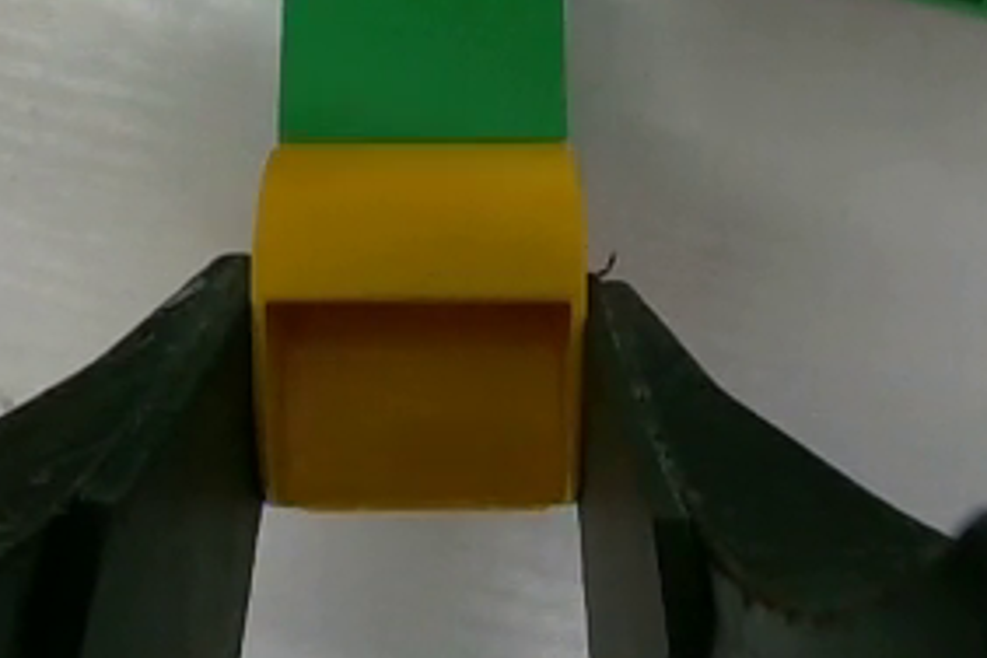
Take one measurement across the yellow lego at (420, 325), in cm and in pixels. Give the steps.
True size ≈ 3.6 cm
Edges: (420, 145), (420, 505)
Size in pixels = 505 − 145 = 360 px
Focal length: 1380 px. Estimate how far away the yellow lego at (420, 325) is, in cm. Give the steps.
Distance from the camera = focal length × true size ÷ size in pixels = 1380 × 3.6 ÷ 360 = 13.8 cm
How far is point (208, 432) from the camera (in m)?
0.115
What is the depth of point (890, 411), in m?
0.199
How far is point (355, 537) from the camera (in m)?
0.195
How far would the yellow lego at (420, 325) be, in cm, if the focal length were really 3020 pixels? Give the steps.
Distance from the camera = focal length × true size ÷ size in pixels = 3020 × 3.6 ÷ 360 = 30.2 cm
